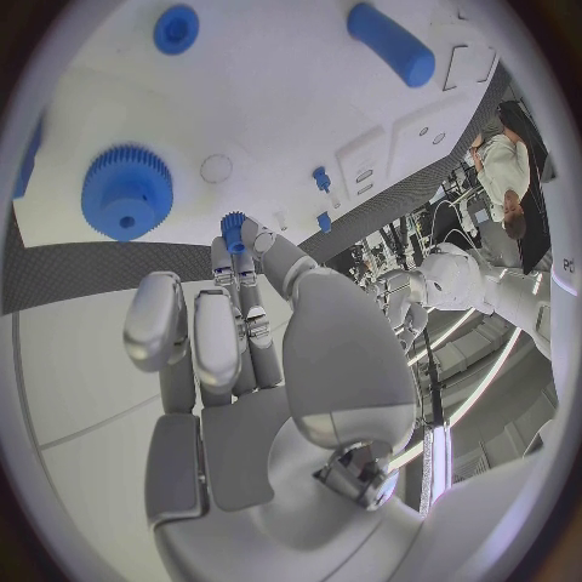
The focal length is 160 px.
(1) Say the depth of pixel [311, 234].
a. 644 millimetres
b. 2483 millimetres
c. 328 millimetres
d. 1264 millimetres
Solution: c. 328 millimetres
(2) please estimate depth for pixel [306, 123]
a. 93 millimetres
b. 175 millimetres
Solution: a. 93 millimetres
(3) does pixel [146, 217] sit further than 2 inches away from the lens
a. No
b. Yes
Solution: b. Yes
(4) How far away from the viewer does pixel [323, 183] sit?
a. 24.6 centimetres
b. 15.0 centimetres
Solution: b. 15.0 centimetres
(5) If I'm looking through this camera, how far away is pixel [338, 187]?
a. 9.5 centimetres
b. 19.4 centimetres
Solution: b. 19.4 centimetres
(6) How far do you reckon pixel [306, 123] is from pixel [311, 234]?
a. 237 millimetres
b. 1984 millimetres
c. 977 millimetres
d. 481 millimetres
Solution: a. 237 millimetres
